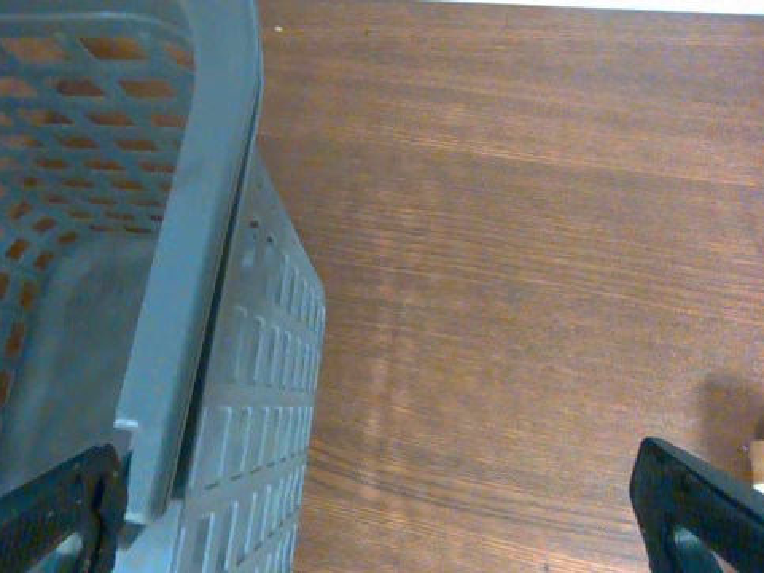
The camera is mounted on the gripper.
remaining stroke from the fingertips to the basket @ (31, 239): 27.7 cm
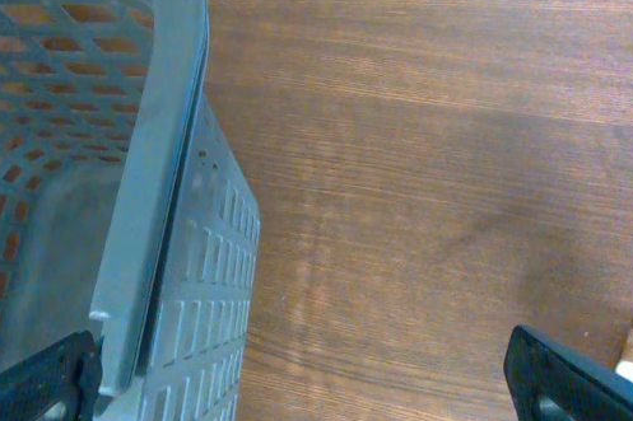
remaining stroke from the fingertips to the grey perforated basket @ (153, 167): 4.2 cm
